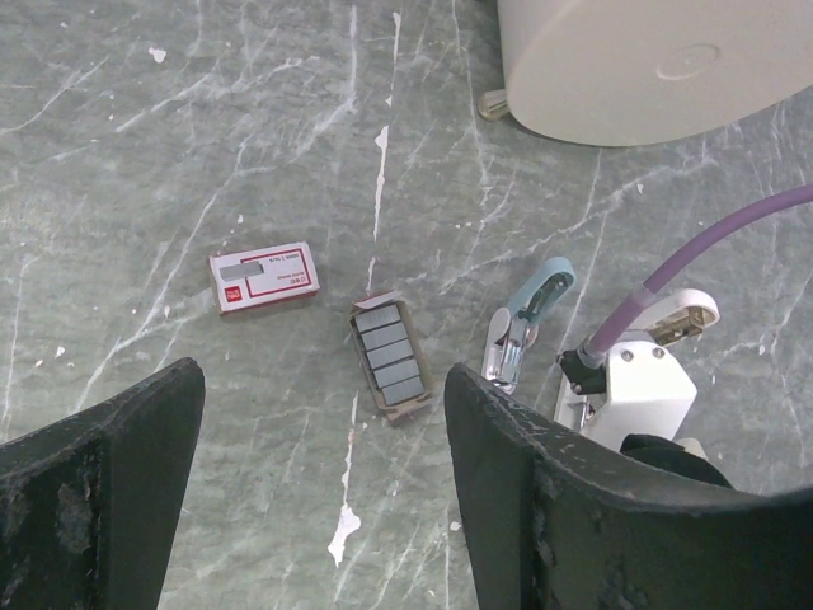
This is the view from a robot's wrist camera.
> The red-and-white box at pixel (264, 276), left or right of the fingertips, and how much? Answer in a sentence.
To be in line with the red-and-white box, the fingertips should slide 0.049 m to the left.
> Would moving the gripper 0.07 m in its pointing direction leave it still before the red-and-white box? (yes/no)
yes
